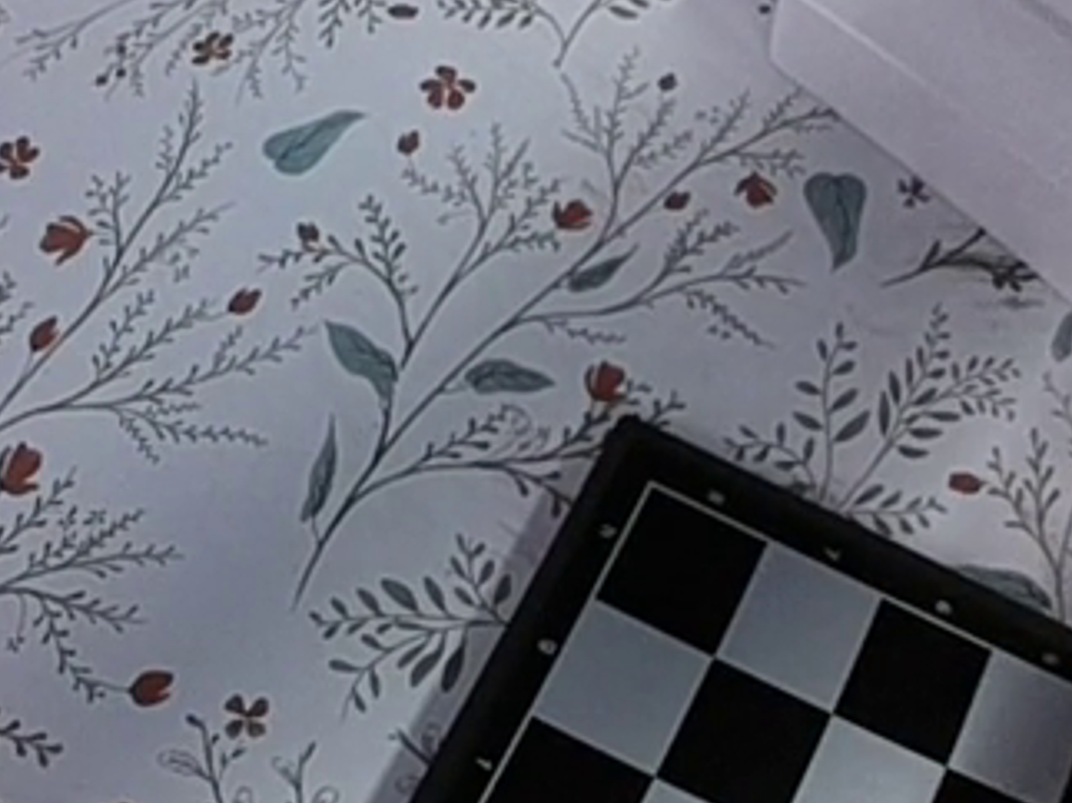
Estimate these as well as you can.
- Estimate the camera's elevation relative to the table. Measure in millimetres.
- 278 mm
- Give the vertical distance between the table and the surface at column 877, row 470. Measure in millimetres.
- 0 mm
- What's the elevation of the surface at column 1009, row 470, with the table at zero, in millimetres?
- 0 mm
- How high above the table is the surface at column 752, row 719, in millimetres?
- 17 mm
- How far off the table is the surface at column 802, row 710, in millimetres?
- 17 mm
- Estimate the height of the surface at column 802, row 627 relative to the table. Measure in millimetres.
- 16 mm
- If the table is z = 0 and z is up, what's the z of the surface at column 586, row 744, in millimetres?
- 17 mm
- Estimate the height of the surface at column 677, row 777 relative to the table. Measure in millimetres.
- 17 mm
